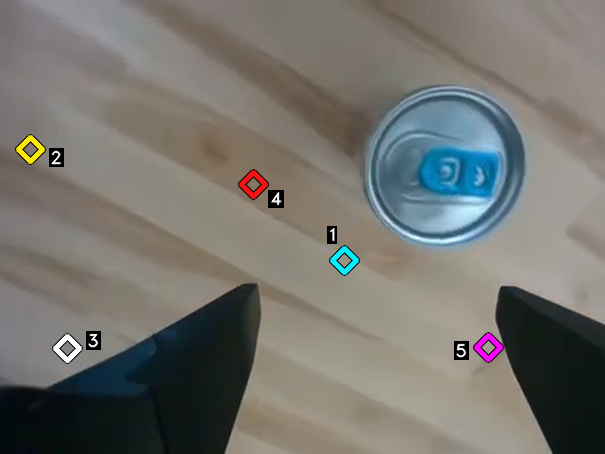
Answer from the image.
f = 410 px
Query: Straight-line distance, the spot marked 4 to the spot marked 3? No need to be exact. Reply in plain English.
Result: Between the spot marked 4 and the spot marked 3, the distance is 0.20 m.
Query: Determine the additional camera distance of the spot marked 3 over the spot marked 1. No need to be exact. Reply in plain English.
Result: How much farther the spot marked 3 is than the spot marked 1 from the camera: 0.04 m.
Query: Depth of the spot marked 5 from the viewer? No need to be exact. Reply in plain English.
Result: In this image, the depth of the spot marked 5 is roughly 0.29 m.
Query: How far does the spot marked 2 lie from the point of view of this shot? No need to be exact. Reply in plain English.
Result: The camera depth at the spot marked 2 is 0.28 m.
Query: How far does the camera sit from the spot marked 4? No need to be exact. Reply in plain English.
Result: Seen from the camera, the spot marked 4 lies at a depth of 0.27 m.
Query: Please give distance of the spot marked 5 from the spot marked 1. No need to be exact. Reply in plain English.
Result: Taking depth into account, the spot marked 5 and the spot marked 1 are 0.13 m apart.
